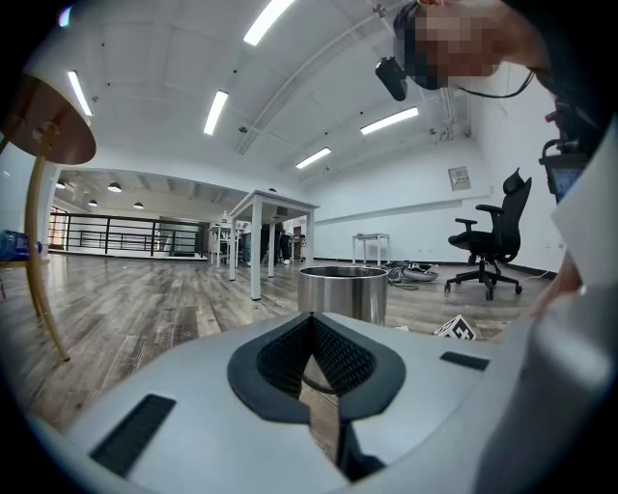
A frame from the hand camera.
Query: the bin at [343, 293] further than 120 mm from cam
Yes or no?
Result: Yes
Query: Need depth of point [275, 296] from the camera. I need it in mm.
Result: Approximately 1038 mm
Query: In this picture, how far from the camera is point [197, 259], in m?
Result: Approximately 3.247 m
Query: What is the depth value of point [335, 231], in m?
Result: Approximately 4.980 m
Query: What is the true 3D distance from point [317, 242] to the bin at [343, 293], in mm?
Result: Approximately 5342 mm
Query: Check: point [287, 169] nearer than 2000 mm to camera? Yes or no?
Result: No
